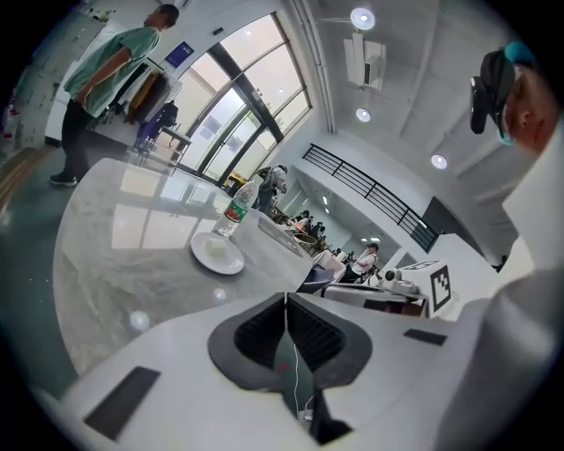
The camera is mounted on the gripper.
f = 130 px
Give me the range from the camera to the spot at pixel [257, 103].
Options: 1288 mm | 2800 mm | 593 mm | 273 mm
2800 mm
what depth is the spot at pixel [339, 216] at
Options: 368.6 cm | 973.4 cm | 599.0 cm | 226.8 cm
599.0 cm
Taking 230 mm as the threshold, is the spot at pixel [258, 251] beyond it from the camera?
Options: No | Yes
Yes
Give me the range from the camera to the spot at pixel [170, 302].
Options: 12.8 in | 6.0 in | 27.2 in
6.0 in
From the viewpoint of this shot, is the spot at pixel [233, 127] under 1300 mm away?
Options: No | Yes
No
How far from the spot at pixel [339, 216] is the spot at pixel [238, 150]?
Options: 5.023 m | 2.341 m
5.023 m
